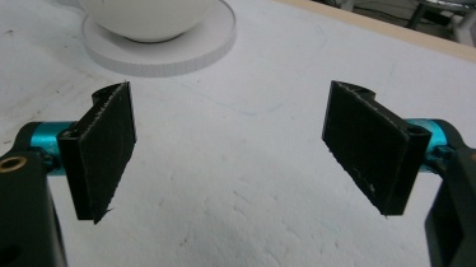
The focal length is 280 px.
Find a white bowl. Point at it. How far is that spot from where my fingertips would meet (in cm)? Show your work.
Where the fingertips would meet: pixel (229, 130), depth ≈ 11.2 cm
White bowl: pixel (161, 0), depth ≈ 21.4 cm
Ahead = object depth − fingertip depth = 21.4 − 11.2 = 10.2 cm
Right of the fingertips ≈ -4.5 cm
Down from the fingertips ≈ -9.5 cm
Straight-line distance = √(ahead² + right² + down²) = √(10.2² + (-4.5)² + (-9.5)²) = 14.6 cm
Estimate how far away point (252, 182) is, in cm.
18.4
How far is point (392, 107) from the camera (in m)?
0.233
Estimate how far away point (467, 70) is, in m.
0.270
